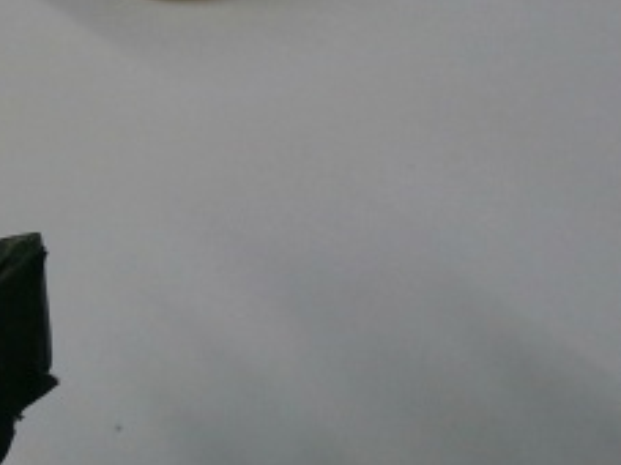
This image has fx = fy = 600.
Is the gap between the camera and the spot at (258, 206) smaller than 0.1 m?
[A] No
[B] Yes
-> A
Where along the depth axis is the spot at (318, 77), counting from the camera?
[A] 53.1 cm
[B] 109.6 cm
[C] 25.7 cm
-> C
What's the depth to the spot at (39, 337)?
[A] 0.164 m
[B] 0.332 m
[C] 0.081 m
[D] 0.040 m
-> C
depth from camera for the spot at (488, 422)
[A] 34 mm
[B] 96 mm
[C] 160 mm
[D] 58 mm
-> C
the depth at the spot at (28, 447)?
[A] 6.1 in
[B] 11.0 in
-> A
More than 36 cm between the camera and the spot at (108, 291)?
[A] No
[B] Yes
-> A
